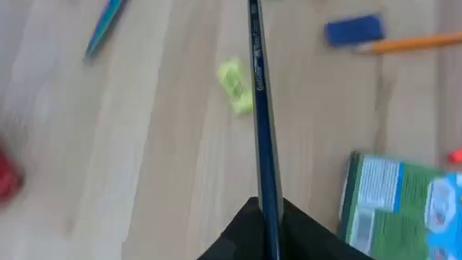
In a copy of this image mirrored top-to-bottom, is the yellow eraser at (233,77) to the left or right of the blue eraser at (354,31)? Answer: left
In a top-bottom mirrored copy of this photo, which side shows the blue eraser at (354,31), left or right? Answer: right
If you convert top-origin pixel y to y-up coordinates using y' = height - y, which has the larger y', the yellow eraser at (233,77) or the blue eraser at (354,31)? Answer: the blue eraser
